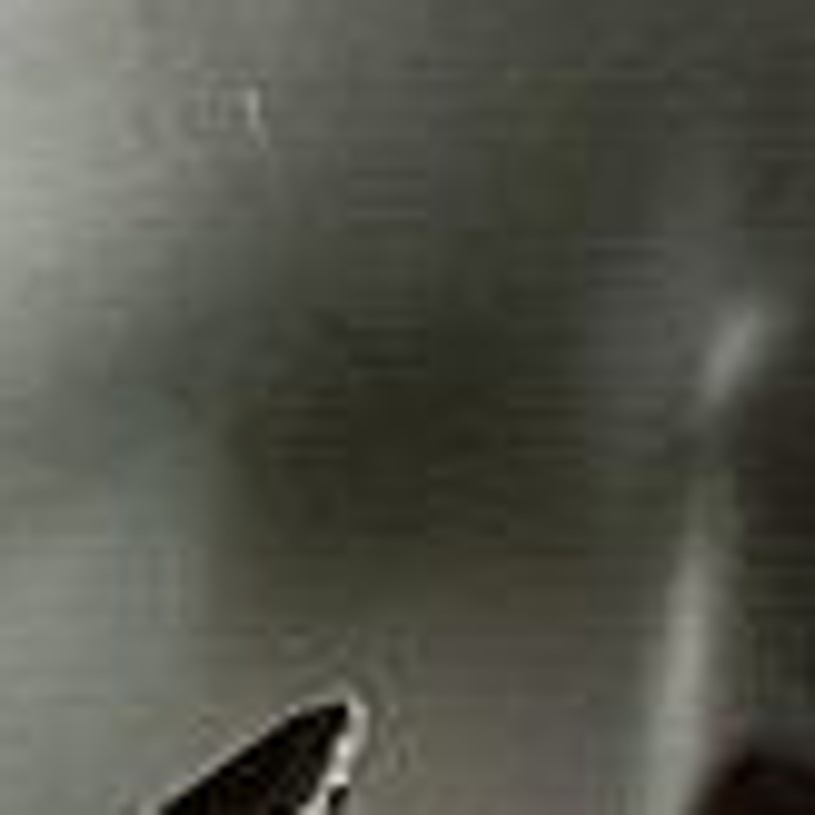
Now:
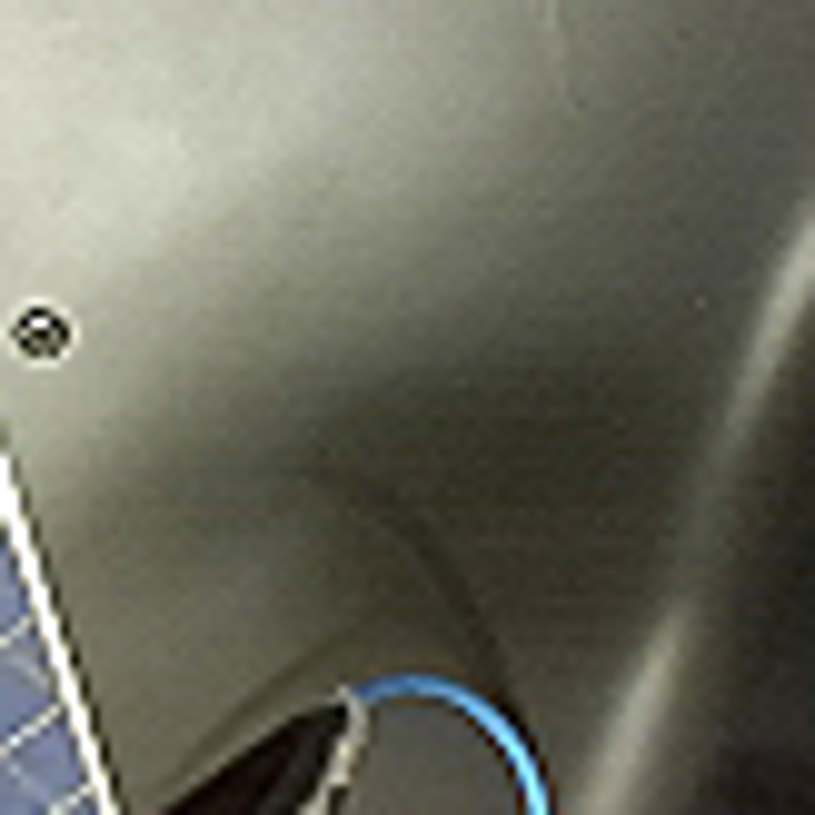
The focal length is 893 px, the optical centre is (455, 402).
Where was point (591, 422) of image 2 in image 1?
[524, 692]
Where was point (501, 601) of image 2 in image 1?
out of view
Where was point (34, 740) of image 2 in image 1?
out of view
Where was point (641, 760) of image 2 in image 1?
out of view
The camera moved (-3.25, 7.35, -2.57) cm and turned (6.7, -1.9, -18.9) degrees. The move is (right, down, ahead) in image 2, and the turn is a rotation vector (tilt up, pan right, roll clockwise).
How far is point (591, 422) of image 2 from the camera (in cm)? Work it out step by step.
Match in image 1: (524, 692)
Lens distortion: small
Without the rotation = (524, 692) rotated by (-6.7, 1.9, 18.9) degrees = (437, 823)
Shift in y = 823 - 422 = 401 px
Pixels from centre = 823 - 402 = 421 px
Depth = (focal length × move down - pixels from centre × move ahead) / shift = (893 × 7.35 - 421 × (-2.57)) / 401 = (6563.55 - (-1081.97)) / 401 = 7645.52 / 401 = 19.1 cm
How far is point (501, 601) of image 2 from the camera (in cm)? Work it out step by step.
Match in image 1: out of view, so can't triangulate
Depth by eye ≈ 19.0 cm
